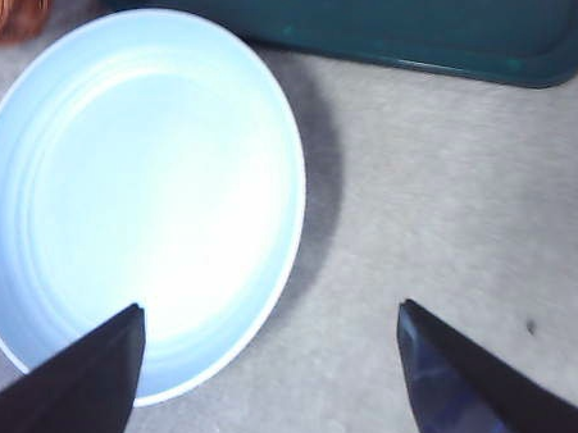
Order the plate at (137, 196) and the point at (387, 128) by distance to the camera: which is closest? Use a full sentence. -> Looking at the plate at (137, 196) and the point at (387, 128), the camera sits closer to the point at (387, 128).
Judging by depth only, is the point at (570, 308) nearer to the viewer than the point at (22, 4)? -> yes
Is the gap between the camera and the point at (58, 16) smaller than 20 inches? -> yes
